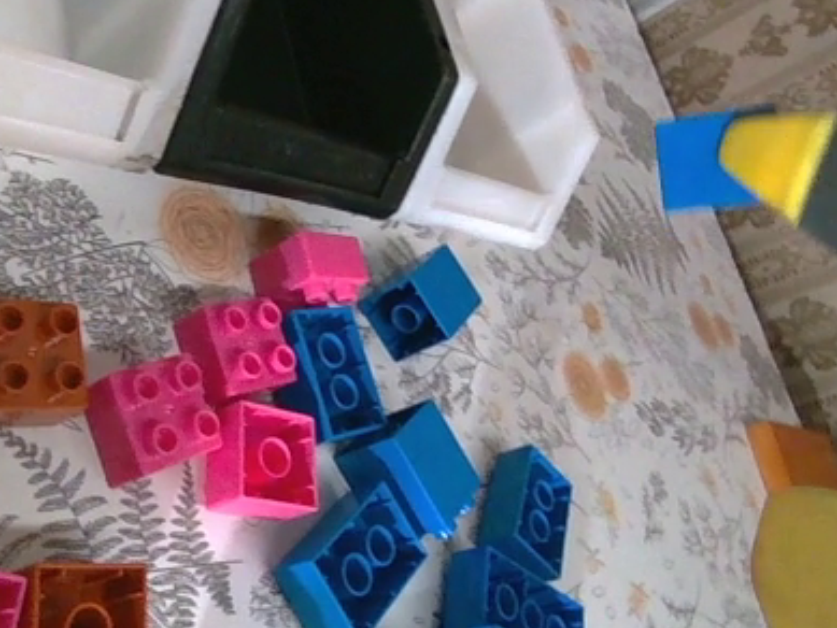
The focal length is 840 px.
**Which side of the pink brick at (261, 469) would I tap, right or left as seen in the image, to move it closer to the small orange-brown studded plastic brick at (18, 373)?**
right

**Would it be a mistake to describe the magenta brick at (151, 420) as being to the left of the small orange-brown studded plastic brick at (18, 373) in this photo?**
yes

**To crop the pink brick at (261, 469) out of the photo while keeping the small orange-brown studded plastic brick at (18, 373), which edge should you trim from: top or bottom?**
bottom

**From which side should air be blown at the magenta brick at (151, 420) to move it toward the photo's middle, right or left?**
left

